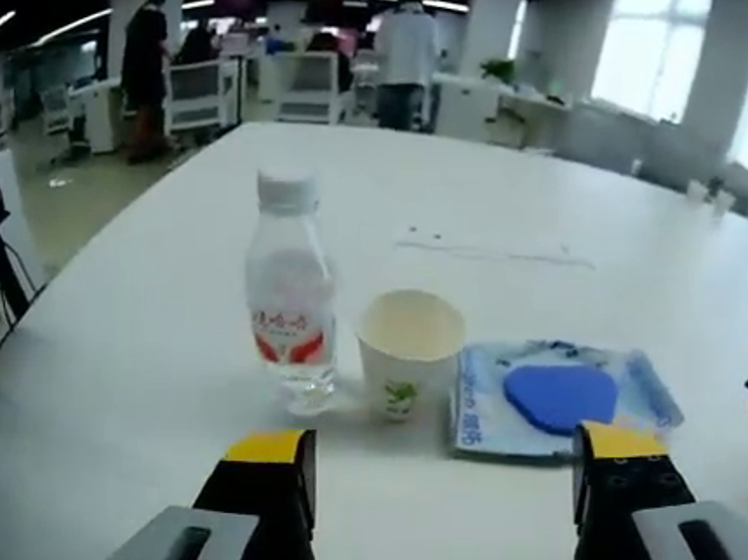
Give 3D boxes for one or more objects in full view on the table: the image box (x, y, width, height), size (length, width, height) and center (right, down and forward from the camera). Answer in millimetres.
- paper cup: [357, 290, 107, 131], [66, 62, 81], [22, 60, 258] mm

